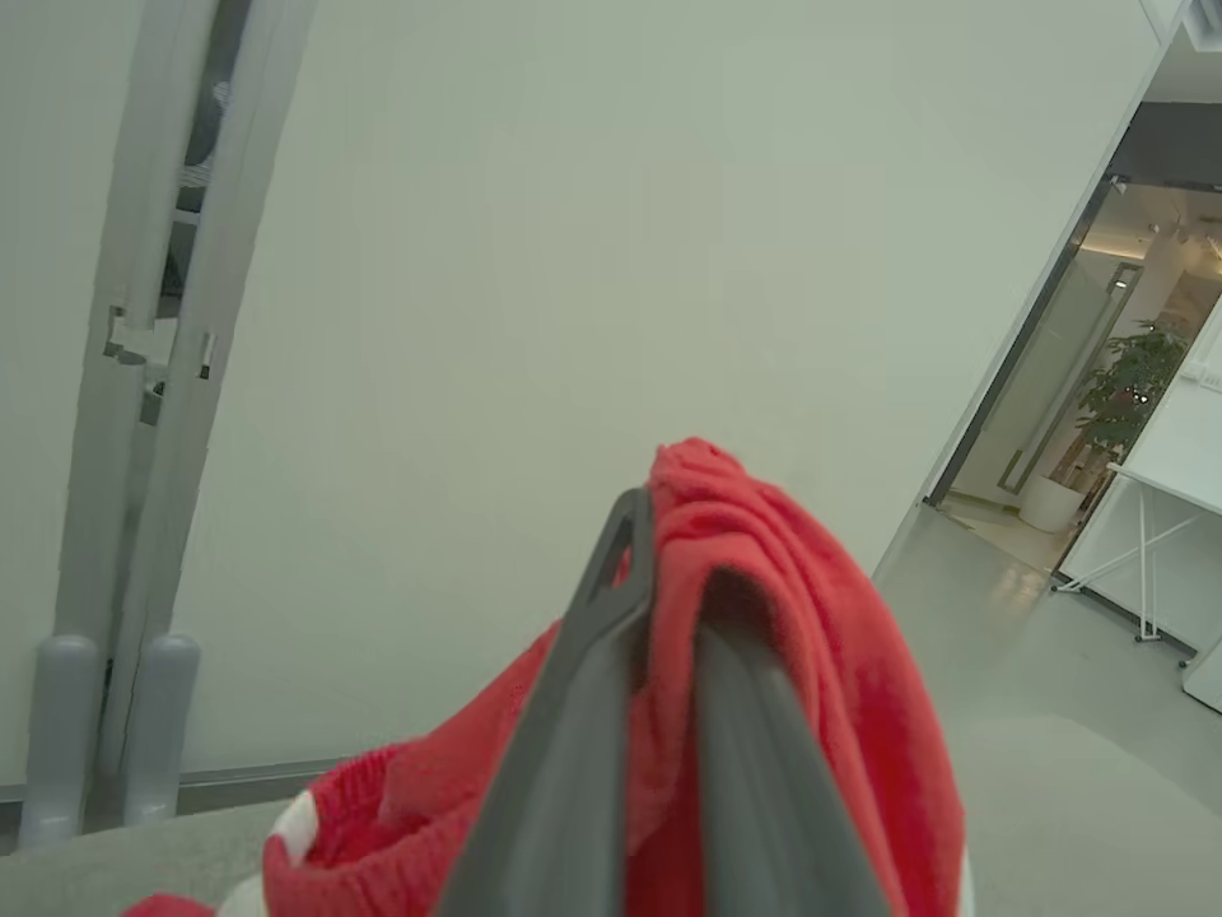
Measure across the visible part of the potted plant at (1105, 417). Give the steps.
True size ≈ 135.0 cm
Endpoints: (1042, 528), (1158, 327)
Size in the image = √((1158 − 1042)² + (528 − 327)²) = 232 px
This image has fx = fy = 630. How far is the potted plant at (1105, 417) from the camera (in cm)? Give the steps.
Distance = focal length × true size / size in the image = 630 × 135.0 / 232 = 366.6 cm
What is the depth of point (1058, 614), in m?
2.83
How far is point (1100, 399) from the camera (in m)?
3.77
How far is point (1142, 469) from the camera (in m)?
3.04
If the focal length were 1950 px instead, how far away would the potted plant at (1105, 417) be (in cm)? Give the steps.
Distance = focal length × true size / size in the image = 1950 × 135.0 / 232 = 1134.7 cm
